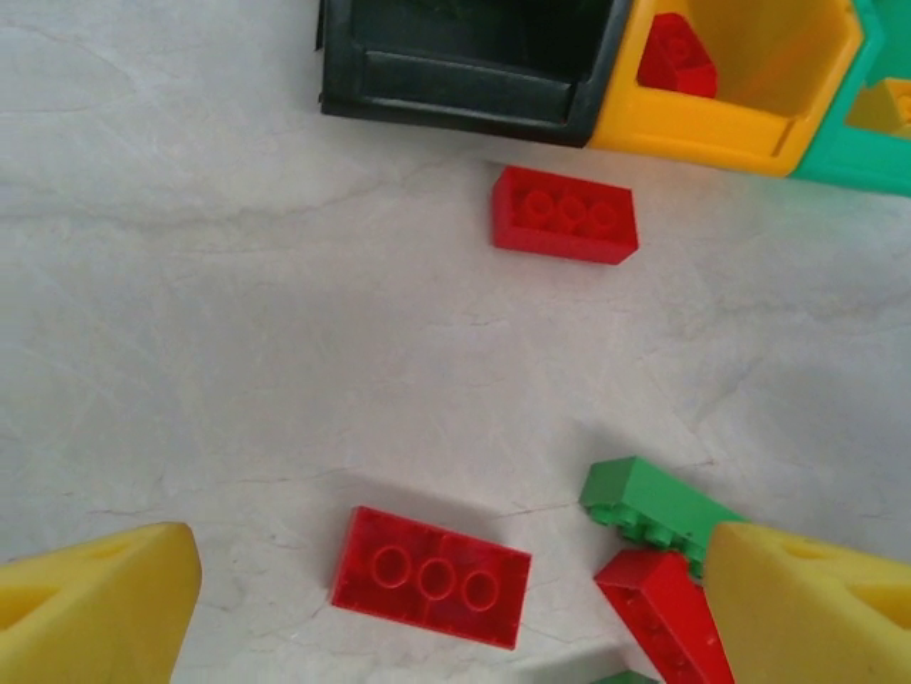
[request] Does moving the green brick at pixel (x=656, y=509) to the image centre require decreasing its x-coordinate?
[reply] Yes
[request] Would nudging the red lego at pixel (x=406, y=570) leftward in the camera's view give it more room from the green brick at pixel (x=656, y=509)?
[reply] Yes
